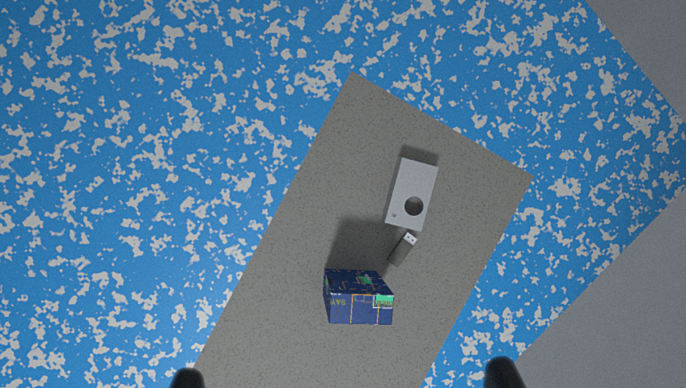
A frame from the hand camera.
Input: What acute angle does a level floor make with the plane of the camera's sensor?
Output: 7°
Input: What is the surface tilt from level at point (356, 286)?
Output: 90°
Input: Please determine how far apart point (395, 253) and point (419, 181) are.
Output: 8.6 centimetres
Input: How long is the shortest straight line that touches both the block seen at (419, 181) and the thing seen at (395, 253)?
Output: 0.5 centimetres
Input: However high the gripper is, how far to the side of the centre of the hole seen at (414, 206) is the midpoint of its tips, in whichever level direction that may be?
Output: 11.9 centimetres
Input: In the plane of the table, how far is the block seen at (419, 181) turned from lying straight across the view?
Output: 75°
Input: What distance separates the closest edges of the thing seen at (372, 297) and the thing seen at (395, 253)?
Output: 1.7 centimetres
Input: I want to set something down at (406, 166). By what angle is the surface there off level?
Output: 0°
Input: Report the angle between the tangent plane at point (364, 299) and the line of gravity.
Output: 90°
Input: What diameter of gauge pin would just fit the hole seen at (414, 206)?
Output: 2.2 centimetres
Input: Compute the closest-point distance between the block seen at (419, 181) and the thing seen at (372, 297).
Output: 5.8 centimetres
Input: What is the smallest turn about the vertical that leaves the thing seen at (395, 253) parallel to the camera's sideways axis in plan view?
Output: 54°
